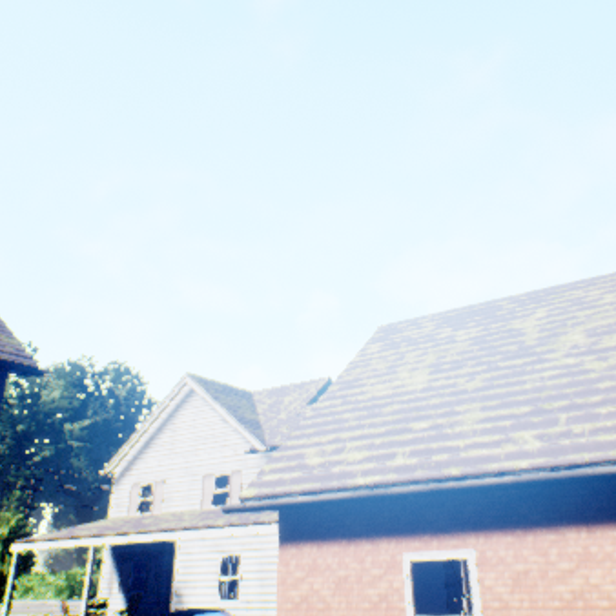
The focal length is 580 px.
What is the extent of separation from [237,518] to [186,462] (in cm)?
847

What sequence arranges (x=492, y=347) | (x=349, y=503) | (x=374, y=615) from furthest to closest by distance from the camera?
1. (x=492, y=347)
2. (x=349, y=503)
3. (x=374, y=615)

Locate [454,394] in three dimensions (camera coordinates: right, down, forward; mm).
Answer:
(2568, 1484, 9941)

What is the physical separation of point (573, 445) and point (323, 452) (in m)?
4.10

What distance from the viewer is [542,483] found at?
6996 mm

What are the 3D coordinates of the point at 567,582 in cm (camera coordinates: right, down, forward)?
(311, 324, 688)

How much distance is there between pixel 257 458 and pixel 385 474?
21.0m

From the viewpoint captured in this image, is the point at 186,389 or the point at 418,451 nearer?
the point at 418,451

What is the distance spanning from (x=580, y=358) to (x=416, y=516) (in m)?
3.81

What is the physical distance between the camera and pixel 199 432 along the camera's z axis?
103 ft

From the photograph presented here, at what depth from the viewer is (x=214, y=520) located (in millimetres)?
24048

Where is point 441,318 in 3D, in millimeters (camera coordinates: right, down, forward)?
(3353, 247, 14105)

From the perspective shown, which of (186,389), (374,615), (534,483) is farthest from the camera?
(186,389)

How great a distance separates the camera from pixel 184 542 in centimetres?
2317

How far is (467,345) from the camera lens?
11.8 m

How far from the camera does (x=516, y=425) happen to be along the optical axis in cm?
824

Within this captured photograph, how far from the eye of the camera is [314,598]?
8679mm

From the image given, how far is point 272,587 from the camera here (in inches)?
806

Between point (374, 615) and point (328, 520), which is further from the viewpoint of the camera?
point (328, 520)

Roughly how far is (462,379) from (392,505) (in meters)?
2.92

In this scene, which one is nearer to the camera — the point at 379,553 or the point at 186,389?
the point at 379,553

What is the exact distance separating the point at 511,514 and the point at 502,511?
0.12 meters

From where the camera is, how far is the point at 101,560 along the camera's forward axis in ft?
155
